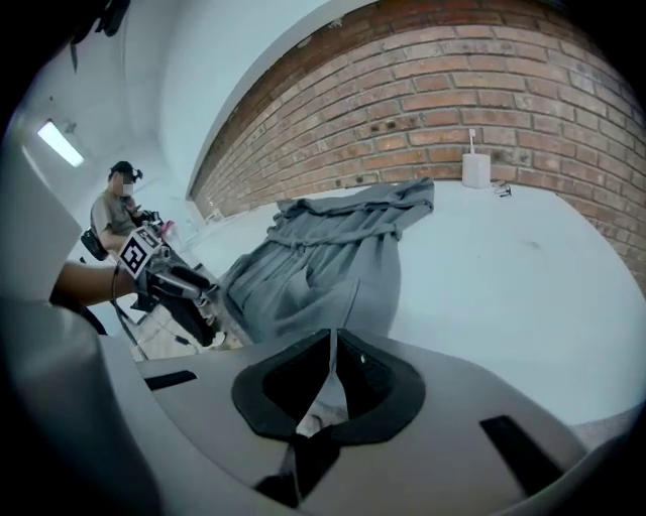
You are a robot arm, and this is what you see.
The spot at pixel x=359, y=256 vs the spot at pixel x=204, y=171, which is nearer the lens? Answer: spot at pixel x=359, y=256
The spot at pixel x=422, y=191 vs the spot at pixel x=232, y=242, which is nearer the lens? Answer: spot at pixel x=422, y=191
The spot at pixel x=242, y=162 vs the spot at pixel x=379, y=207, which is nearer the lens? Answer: spot at pixel x=379, y=207
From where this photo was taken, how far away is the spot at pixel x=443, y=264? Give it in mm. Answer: 172
